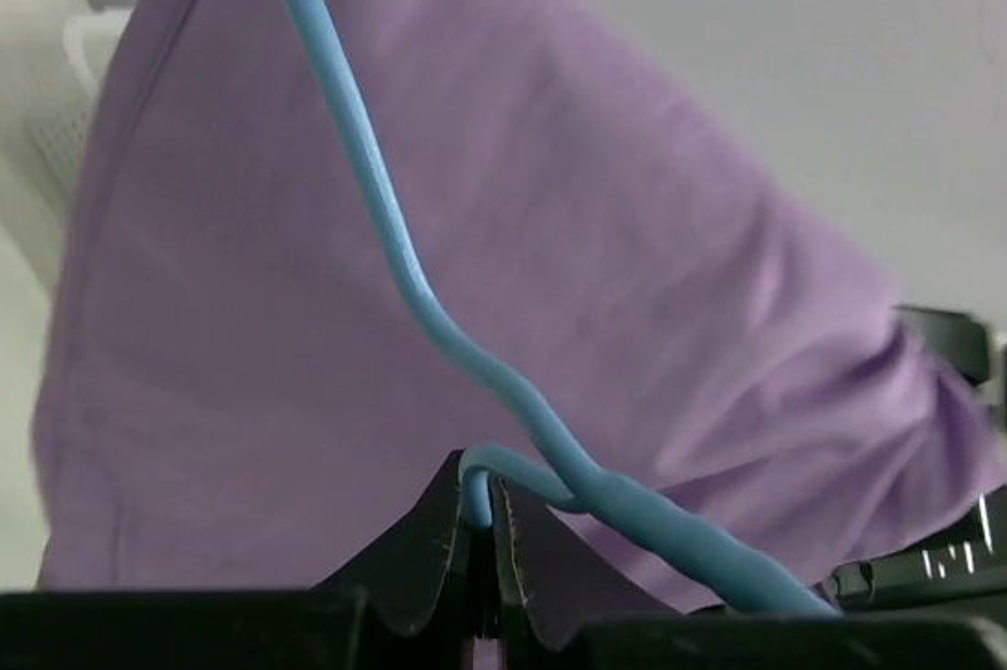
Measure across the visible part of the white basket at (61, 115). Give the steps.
Real span ≈ 12.6 cm
Edges: (48, 164), (95, 13)
Span in the image = sqrt((95 - 48)^2 + (164 - 13)^2) = 158 px
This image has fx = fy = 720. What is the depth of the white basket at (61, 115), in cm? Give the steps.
Distance from the camera = focal length * real span / span in the image = 720 * 12.6 / 158 = 57.4 cm
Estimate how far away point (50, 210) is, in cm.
56.9
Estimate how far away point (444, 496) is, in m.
0.11
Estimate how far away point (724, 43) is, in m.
0.65
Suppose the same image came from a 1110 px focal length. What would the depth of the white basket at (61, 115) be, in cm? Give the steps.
Distance from the camera = focal length * real span / span in the image = 1110 * 12.6 / 158 = 88.5 cm
